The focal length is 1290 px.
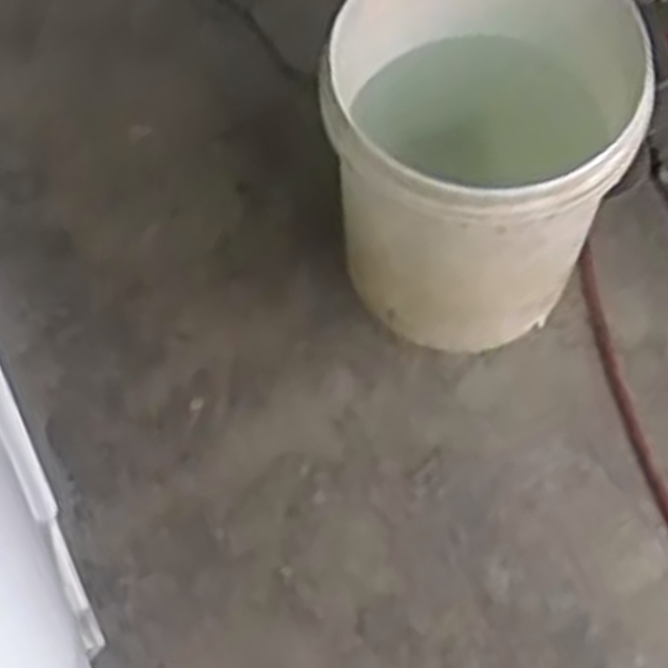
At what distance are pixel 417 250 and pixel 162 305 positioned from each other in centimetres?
38.9

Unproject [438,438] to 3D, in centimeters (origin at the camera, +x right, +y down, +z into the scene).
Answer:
(12.1, 12.1, 148.5)

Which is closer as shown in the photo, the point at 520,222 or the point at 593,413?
the point at 520,222

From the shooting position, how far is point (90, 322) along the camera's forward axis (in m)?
1.538

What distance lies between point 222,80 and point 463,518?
70.7cm

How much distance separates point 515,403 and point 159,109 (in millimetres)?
599

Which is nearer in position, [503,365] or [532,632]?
[532,632]

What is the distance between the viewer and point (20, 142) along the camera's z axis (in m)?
1.706

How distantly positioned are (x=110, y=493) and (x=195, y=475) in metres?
0.100

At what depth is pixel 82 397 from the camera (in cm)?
150.4

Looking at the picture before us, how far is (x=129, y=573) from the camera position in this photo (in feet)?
4.513

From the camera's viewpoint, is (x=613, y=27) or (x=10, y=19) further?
(x=10, y=19)

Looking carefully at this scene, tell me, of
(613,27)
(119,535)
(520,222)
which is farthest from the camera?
(119,535)

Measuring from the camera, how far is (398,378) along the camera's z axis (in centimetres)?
151.4

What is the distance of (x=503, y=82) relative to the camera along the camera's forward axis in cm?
137.7

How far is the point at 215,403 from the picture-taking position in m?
1.504

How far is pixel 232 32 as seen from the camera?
177.3 centimetres

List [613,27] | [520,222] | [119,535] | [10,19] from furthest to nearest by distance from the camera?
[10,19]
[119,535]
[613,27]
[520,222]

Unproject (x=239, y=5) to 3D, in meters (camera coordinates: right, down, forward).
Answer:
(-0.128, -0.440, 1.778)

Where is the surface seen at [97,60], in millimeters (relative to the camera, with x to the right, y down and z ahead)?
(-305, -350, 1692)

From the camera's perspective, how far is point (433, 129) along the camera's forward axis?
4.609ft

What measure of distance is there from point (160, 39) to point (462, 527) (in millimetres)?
806

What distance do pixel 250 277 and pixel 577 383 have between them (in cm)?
41.3
